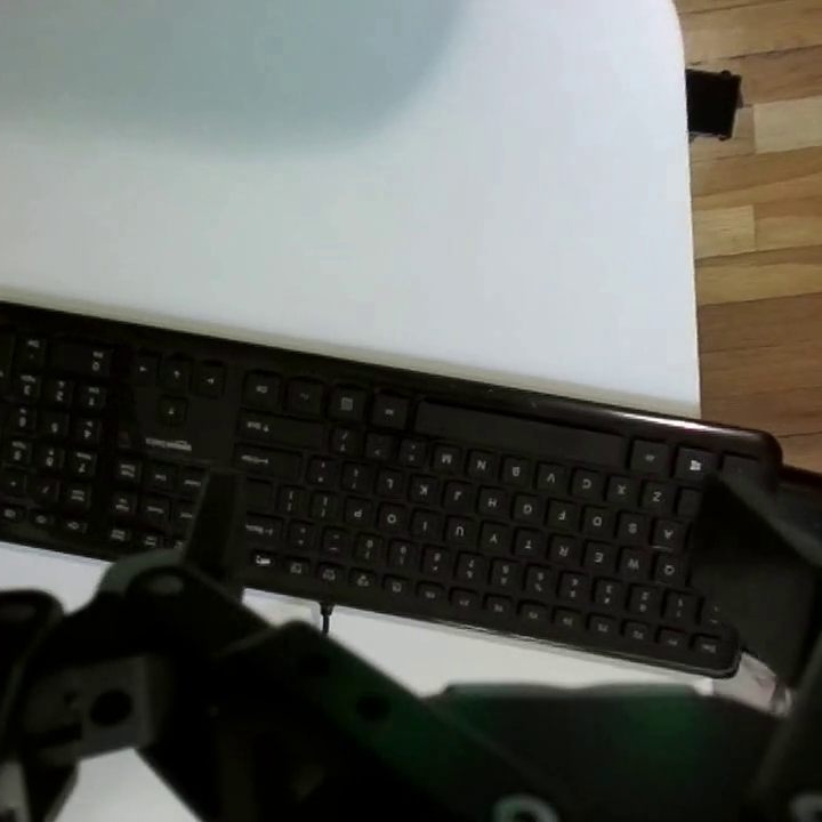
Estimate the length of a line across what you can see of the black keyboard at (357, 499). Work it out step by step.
Physical span ≈ 13.5 cm
Edge pixels: (339, 603), (381, 367)
Span in the image = √((381 - 339)² + (603 - 367)²) = 240 px
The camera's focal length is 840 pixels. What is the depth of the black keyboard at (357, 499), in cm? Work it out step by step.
Depth = focal length · physical span / span in the image = 840 · 13.5 / 240 = 47.2 cm
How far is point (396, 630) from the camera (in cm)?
49.4
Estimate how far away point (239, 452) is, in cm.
46.6
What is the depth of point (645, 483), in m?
0.45
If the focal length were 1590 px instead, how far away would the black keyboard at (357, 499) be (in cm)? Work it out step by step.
Depth = focal length · physical span / span in the image = 1590 · 13.5 / 240 = 89.4 cm
